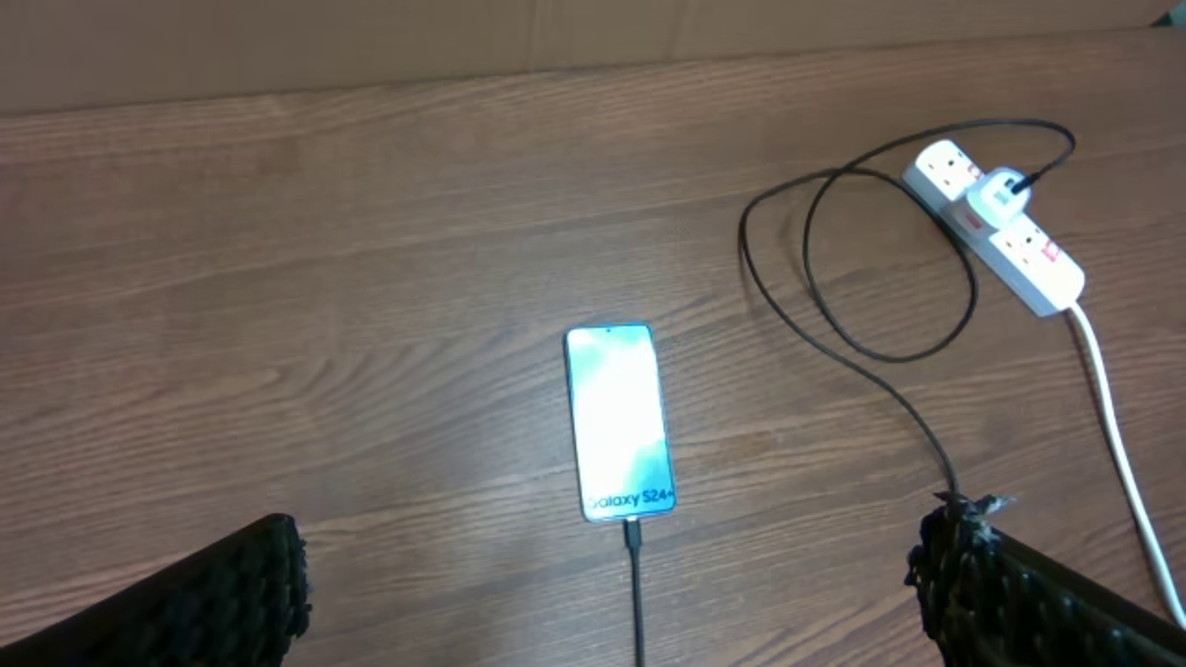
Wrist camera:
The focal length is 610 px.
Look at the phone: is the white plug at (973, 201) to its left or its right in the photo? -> right
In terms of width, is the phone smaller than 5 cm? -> nope
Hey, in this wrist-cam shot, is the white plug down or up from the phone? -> up
